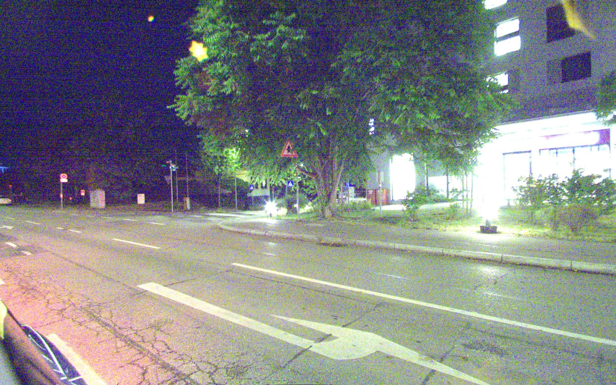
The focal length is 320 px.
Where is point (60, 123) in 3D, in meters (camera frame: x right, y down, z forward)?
(-28.74, -7.79, 37.92)

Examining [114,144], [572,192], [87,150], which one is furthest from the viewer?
[114,144]

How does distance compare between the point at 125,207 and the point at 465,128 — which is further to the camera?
the point at 125,207

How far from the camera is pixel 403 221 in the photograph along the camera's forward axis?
11420mm

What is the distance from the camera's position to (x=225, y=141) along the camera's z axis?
1372cm

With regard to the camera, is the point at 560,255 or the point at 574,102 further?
the point at 574,102

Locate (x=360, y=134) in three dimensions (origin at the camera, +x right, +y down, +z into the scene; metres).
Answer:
(1.89, -1.83, 10.54)

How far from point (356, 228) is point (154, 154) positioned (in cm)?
2722

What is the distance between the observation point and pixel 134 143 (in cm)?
3162

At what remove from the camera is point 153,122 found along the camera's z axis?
31.0 meters

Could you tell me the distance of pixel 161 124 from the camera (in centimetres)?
3315

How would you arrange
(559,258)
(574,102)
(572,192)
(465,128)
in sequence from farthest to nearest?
(574,102), (465,128), (572,192), (559,258)

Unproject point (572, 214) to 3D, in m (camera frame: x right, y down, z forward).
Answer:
(6.63, 0.55, 7.87)

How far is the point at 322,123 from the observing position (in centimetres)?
955

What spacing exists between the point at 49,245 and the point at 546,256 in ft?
39.8

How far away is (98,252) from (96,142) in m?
29.3

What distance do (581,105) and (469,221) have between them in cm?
863

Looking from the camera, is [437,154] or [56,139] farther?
[56,139]

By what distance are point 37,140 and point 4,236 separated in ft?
139

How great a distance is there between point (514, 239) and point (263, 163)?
996 centimetres

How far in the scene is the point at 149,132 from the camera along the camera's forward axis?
102 feet

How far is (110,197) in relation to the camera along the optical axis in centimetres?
3024

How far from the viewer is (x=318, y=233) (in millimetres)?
9632
